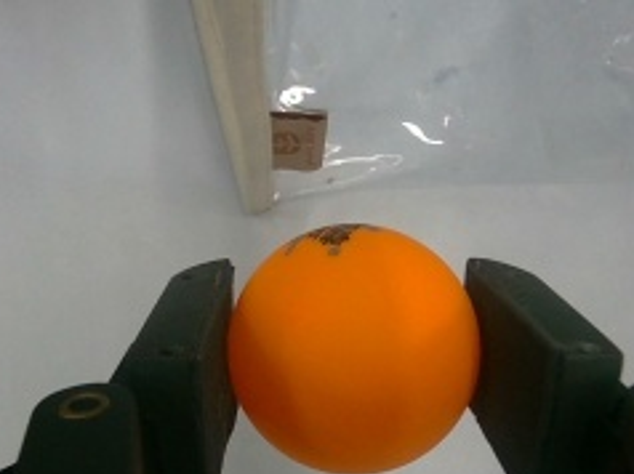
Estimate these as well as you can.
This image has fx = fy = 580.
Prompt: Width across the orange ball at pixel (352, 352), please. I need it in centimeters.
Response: 4.0 cm.

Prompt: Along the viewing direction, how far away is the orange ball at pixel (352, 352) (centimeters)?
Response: 8.7 cm.

